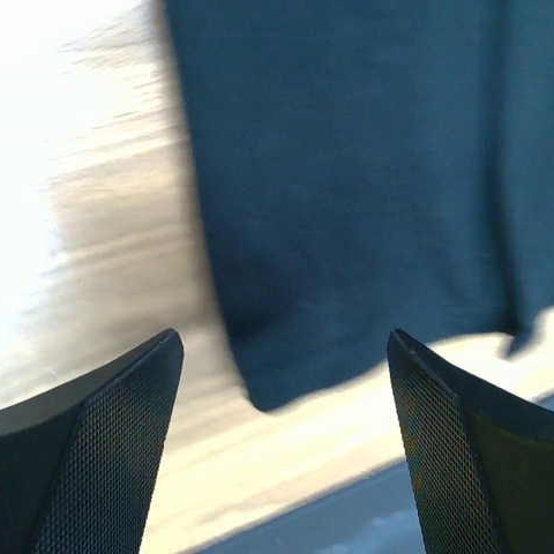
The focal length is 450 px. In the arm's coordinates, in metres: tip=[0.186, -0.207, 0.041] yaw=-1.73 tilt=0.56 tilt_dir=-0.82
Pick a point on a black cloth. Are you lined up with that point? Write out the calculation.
Black cloth: at (432, 167)
Spot straight below the gripper: (258, 303)
Error right in the picture: about 0.070 m
Error up in the picture: about 0.047 m
Picture right, in the arm's axes = (cos(yaw), sin(yaw)) = (cos(-1.73), sin(-1.73)) = (-0.159, -0.987)
Picture up, in the arm's axes = (-sin(yaw), cos(yaw)) = (0.987, -0.159)
Move = error right * picture right + error up * picture up = 0.070 * (-0.159, -0.987) + 0.047 * (0.987, -0.159) = (0.035, -0.077) m
New position = tip + move = (0.186, -0.207) + (0.035, -0.077) = (0.221, -0.284) m
Distance to move = sqrt(0.035^2 + (-0.077)^2) = 0.085 m
Lined up (within 0.02 m)? 0.085 >= 0.02, so no
